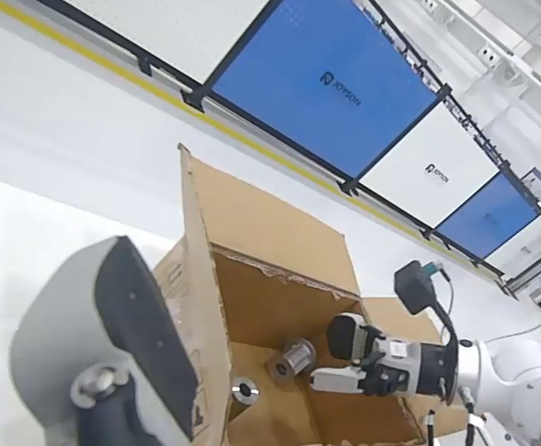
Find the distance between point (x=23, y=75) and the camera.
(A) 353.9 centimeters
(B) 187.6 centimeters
B
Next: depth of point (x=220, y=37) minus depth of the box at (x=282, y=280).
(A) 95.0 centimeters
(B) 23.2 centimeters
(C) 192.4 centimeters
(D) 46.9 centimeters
C
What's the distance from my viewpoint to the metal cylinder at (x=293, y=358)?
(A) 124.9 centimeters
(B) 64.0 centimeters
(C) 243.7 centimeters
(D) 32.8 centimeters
B
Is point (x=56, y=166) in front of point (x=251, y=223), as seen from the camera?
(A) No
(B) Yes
A
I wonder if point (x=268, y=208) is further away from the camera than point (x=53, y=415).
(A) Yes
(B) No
A
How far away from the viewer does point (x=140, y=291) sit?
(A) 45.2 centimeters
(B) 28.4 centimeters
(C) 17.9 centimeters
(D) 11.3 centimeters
D
